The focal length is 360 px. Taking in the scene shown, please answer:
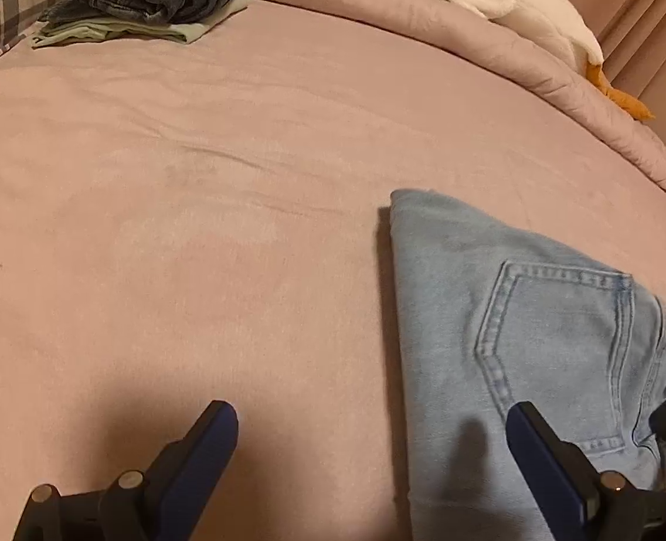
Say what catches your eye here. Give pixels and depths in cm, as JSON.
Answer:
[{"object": "pink bed", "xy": [199, 217], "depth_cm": 18.1}]

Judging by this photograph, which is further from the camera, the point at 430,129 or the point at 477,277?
the point at 430,129

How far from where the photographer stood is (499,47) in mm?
486

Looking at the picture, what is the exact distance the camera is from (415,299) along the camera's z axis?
0.157 meters

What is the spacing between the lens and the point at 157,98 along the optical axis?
0.235 m

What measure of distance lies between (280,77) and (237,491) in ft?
1.035

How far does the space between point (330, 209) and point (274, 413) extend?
12.0cm

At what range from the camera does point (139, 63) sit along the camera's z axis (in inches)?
10.38

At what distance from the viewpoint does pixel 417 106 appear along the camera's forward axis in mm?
331

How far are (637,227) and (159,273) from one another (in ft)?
1.825

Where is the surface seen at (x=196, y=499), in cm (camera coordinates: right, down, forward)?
(-3.8, 5.8, 7.5)

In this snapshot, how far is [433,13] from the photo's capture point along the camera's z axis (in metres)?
0.458

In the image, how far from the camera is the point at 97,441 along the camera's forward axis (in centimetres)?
10.7

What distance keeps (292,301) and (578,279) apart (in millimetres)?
148

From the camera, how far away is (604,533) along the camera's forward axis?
40 mm

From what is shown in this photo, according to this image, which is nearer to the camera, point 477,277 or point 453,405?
point 453,405

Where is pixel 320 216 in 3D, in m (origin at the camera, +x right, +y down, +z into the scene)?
(-0.007, -0.031, 0.204)

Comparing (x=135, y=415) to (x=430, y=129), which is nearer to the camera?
(x=135, y=415)
